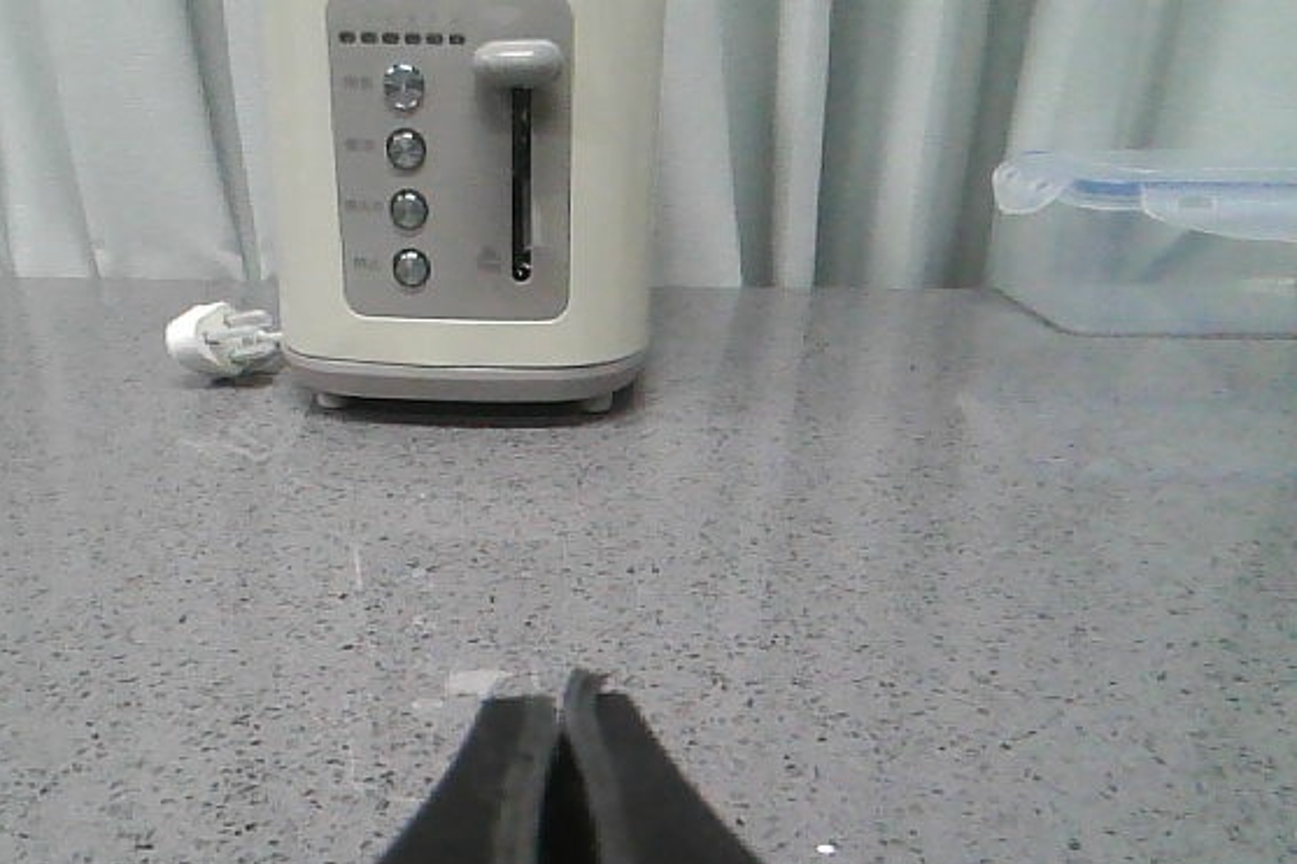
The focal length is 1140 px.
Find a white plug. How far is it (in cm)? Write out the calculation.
Location: (217, 338)
Edge pixels: (223, 303), (223, 378)
Span in pixels = 378 − 303 = 75 px
Physical span ≈ 3.3 cm
Depth = focal length × physical span ÷ span in pixels = 1140 × 3.3 ÷ 75 = 50.2 cm
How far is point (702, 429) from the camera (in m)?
0.452
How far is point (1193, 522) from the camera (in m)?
0.375
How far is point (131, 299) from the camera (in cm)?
63.8
